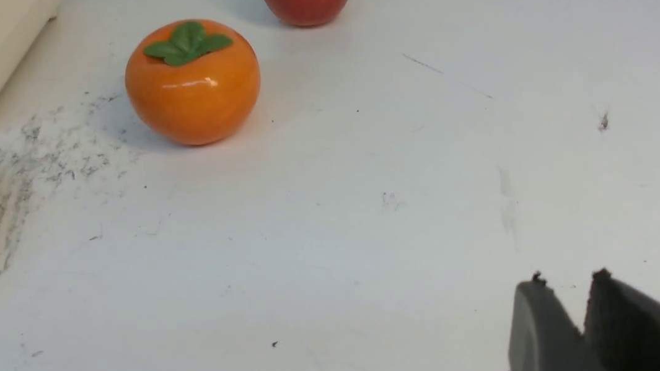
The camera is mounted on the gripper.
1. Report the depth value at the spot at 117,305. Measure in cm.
Estimated at 28.2 cm.
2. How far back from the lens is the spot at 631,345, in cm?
Its depth is about 8.8 cm.
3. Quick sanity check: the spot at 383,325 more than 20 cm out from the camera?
yes
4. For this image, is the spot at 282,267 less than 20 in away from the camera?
yes
